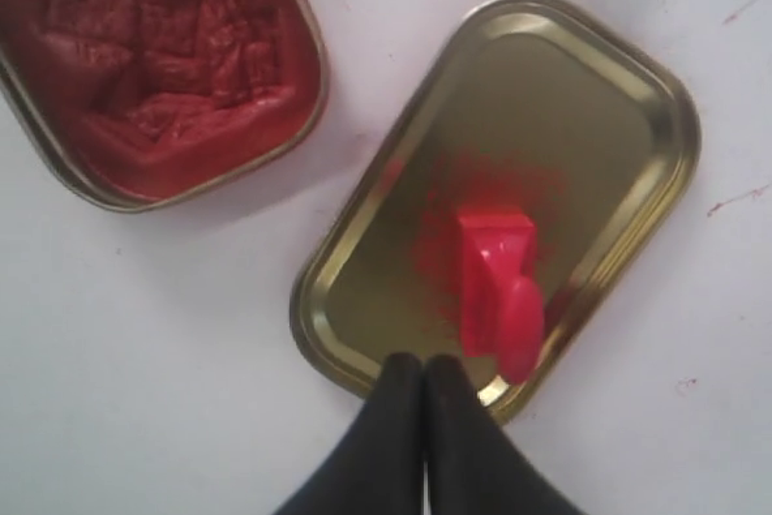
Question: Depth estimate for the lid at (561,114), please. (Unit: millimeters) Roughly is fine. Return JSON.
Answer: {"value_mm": 198}

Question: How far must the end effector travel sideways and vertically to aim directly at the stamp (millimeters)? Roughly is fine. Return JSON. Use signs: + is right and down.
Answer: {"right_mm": 20, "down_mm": -11}

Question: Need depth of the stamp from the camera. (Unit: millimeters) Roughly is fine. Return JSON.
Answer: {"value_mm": 164}

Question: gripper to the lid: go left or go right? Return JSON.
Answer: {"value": "right"}

